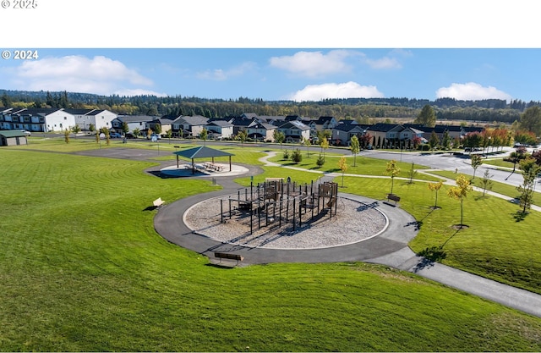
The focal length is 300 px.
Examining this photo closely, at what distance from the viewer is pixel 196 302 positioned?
1297 cm

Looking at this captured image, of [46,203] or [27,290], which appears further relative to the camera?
[46,203]

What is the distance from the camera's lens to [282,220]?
2552 cm

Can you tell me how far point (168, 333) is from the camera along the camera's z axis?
35.8 ft

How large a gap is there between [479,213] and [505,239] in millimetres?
6646

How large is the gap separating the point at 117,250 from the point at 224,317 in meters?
9.56

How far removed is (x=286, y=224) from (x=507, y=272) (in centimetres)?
1444

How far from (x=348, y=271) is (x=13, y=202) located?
2957 centimetres

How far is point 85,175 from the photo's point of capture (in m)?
39.6

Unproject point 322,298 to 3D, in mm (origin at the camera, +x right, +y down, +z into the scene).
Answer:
(2367, 5541, 13555)

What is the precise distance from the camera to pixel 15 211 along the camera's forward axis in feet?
80.3

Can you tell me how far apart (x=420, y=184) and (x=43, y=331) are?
133ft

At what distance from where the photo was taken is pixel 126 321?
11.6 meters

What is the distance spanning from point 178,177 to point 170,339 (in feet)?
103

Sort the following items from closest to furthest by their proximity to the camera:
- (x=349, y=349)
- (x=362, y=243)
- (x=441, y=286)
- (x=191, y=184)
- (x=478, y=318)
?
(x=349, y=349) → (x=478, y=318) → (x=441, y=286) → (x=362, y=243) → (x=191, y=184)

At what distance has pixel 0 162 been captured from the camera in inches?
1864

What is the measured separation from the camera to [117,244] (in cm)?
1895

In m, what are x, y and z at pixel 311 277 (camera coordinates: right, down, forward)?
(2.17, 5.32, 15.73)

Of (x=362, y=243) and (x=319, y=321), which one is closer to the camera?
(x=319, y=321)

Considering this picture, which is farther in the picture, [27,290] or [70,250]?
[70,250]

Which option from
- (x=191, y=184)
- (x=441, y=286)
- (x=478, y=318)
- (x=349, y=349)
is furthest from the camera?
(x=191, y=184)

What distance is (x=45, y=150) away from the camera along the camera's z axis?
63781 millimetres

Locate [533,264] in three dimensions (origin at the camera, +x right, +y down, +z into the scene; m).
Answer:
(15.35, 5.13, 17.36)
